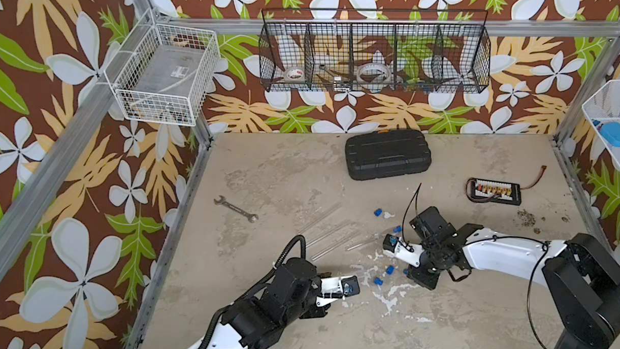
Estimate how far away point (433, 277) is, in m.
0.84
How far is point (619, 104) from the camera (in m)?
0.99
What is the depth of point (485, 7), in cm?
93.0
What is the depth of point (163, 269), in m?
0.99
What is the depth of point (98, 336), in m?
0.75
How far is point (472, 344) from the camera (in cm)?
83.1
